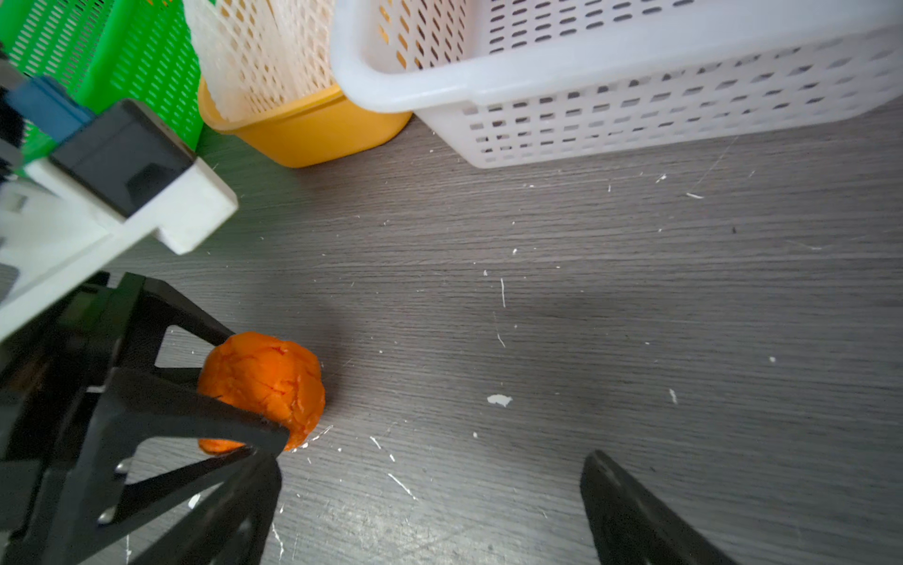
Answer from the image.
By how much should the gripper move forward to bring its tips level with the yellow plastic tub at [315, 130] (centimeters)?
17.2
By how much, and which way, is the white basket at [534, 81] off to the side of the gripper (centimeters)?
2.8 to the right
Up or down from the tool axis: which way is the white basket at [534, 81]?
up
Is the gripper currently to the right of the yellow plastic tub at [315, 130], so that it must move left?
Yep
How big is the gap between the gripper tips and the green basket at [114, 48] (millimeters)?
352
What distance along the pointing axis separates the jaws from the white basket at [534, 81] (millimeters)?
46
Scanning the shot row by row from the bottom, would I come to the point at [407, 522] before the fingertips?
Yep
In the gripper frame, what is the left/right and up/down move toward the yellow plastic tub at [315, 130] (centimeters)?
8.3 to the left; 7.9 up
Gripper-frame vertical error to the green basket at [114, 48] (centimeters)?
13.1 up
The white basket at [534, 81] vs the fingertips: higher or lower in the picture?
Higher
